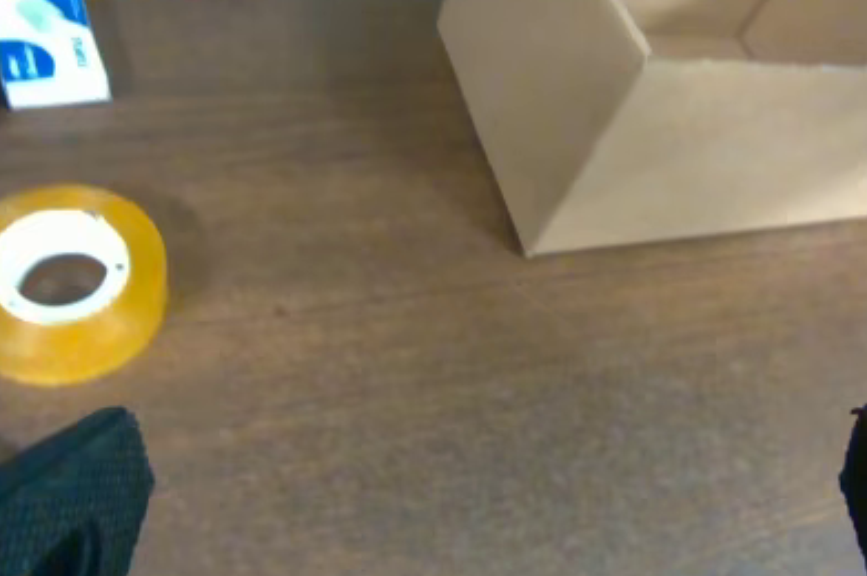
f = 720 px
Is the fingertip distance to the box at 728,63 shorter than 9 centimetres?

No

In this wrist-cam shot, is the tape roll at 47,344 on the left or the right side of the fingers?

left

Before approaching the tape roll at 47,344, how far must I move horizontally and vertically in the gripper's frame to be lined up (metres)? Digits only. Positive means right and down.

(-0.120, 0.047)

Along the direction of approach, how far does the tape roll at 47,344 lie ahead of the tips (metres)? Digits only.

0.080

